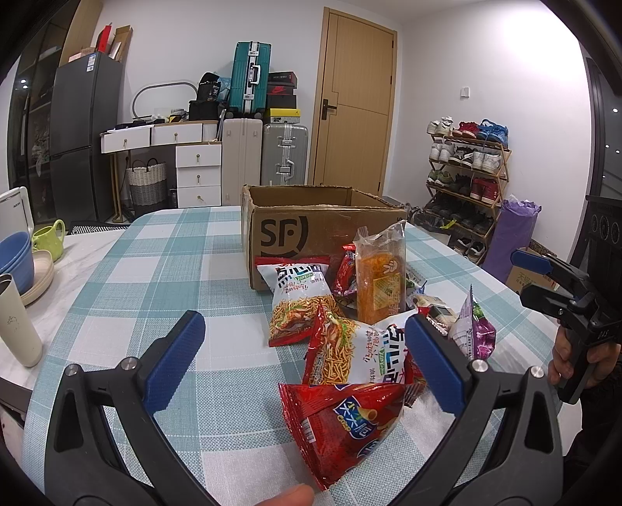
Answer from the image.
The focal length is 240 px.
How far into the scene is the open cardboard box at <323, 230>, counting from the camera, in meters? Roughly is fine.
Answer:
Maybe 0.37 meters.
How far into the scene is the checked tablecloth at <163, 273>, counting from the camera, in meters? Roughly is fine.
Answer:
Maybe 0.36 meters.
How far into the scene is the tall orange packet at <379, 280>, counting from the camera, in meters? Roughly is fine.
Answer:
Maybe 0.24 meters.
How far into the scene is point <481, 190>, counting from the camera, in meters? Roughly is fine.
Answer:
Maybe 2.02 meters.
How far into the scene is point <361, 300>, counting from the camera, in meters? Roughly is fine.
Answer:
Maybe 0.25 meters.
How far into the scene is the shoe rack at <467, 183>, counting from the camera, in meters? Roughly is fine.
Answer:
Maybe 2.26 meters.
